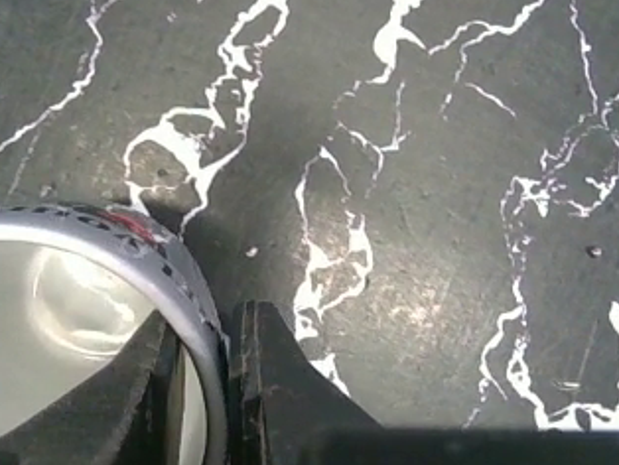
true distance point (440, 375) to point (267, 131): 3 inches
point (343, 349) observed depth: 9 inches
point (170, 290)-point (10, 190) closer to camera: Point (170, 290)
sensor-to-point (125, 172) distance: 8 inches
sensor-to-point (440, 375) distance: 9 inches
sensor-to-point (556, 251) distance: 9 inches
